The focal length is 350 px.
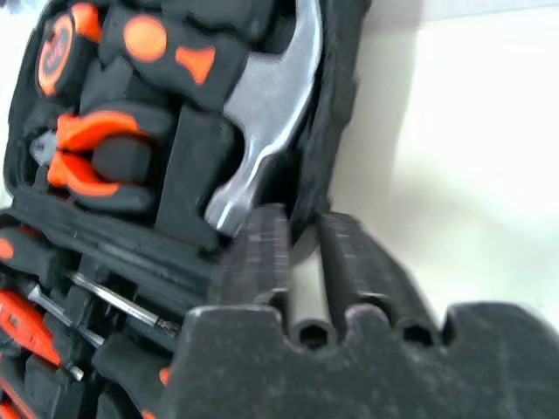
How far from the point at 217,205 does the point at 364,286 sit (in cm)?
7.2

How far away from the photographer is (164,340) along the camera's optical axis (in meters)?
0.142

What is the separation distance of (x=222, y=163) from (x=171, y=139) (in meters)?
0.035

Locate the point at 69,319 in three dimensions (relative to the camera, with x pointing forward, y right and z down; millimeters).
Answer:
(175, -104, 58)

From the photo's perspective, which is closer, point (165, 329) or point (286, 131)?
point (286, 131)

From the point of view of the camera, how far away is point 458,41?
12.0 cm

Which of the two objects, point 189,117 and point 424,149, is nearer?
point 424,149

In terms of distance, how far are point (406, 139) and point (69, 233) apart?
0.165m

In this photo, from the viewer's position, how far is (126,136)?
17.2 centimetres

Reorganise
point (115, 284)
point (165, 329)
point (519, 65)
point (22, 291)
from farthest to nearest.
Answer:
point (22, 291), point (115, 284), point (165, 329), point (519, 65)

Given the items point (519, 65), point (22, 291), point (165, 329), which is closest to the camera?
point (519, 65)

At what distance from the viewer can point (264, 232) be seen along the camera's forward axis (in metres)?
0.085

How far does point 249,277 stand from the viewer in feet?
0.220

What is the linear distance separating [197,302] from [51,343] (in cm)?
10.8

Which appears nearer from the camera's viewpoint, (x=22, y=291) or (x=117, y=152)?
(x=117, y=152)

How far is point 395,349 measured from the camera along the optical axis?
5.2cm

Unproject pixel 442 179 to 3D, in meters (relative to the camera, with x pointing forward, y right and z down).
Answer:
(0.116, 0.056, -0.009)

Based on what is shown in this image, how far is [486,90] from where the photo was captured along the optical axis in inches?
4.44

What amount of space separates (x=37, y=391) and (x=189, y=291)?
0.388ft

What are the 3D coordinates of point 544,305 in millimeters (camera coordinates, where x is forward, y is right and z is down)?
(98, 77, 28)

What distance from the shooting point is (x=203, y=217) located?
0.133 meters

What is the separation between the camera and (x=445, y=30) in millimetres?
123

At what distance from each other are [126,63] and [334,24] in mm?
111
